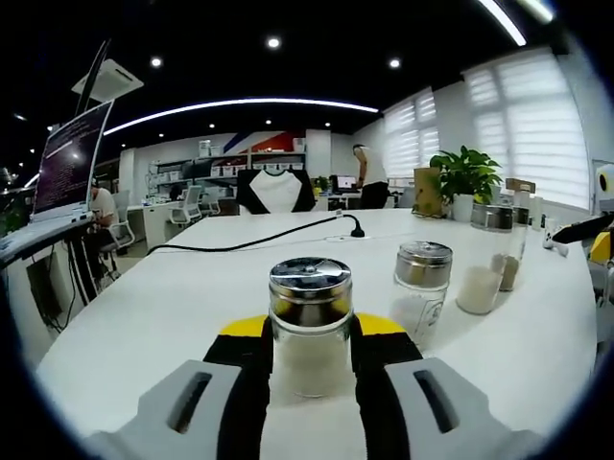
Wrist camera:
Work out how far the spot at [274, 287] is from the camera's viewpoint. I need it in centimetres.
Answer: 9.1
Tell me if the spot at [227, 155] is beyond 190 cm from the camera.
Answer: Yes.
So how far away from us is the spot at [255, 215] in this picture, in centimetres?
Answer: 102.1
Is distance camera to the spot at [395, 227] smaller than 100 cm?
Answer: Yes.
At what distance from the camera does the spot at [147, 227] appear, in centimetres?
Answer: 236.6
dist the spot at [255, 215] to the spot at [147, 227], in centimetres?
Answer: 267.6
